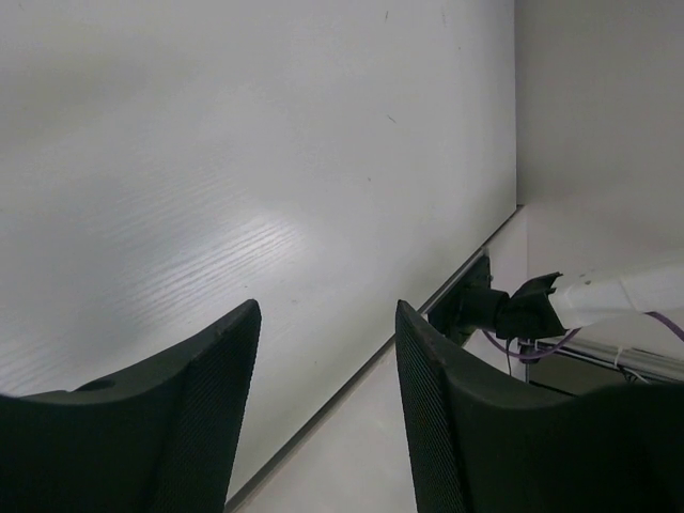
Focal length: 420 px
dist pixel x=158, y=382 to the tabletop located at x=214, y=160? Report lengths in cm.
23.8 centimeters.
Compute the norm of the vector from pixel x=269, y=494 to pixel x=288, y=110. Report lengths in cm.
33.4 centimeters.
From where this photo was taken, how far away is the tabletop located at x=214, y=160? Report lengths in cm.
29.0 centimeters.
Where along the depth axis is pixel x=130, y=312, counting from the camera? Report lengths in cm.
26.2 centimeters.
